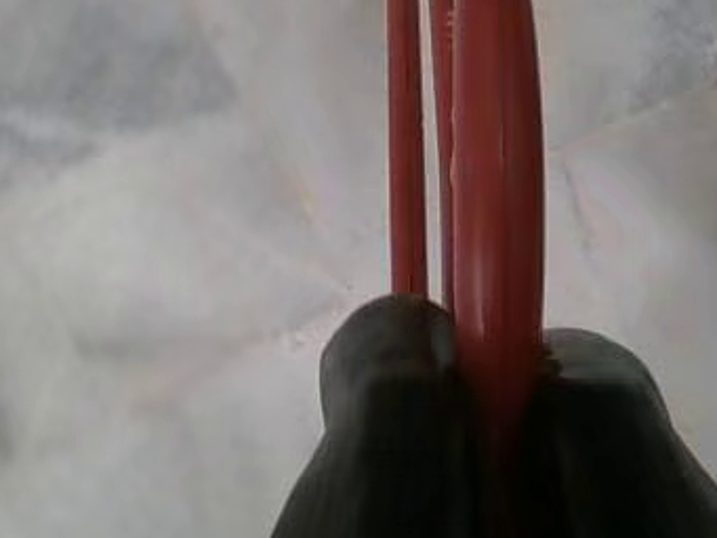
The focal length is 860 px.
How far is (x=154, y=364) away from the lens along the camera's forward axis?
756 mm

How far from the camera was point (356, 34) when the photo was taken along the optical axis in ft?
2.105

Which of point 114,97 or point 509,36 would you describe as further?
point 114,97

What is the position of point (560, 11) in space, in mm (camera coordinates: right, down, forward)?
(144, -183, 599)

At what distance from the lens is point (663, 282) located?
2.043 ft

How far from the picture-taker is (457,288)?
0.078 meters

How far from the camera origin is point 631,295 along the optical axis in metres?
0.631

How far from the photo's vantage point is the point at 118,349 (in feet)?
2.505

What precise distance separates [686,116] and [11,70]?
54.2 cm

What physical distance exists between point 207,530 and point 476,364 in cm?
75.9

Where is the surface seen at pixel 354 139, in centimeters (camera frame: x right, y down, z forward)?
(-0.2, -9.9, 65.9)

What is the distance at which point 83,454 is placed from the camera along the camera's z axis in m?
0.805

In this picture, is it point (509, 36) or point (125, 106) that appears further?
point (125, 106)

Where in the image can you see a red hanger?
(488, 70)

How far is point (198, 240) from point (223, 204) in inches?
1.54

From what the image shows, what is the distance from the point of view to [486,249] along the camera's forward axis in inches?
2.97
